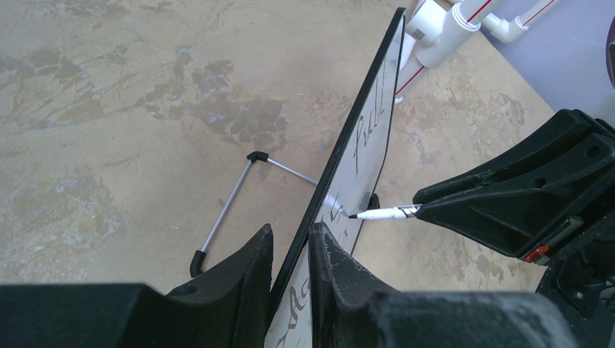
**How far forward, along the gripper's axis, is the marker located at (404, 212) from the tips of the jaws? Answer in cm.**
Around 6.1 cm to go.

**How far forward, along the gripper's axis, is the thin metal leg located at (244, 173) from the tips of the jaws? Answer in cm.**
Around 16.4 cm to go.

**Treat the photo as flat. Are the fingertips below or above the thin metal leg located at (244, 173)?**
The fingertips appear below the thin metal leg located at (244, 173) in the photo.

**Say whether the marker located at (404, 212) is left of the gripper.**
no

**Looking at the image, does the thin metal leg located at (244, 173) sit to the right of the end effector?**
no

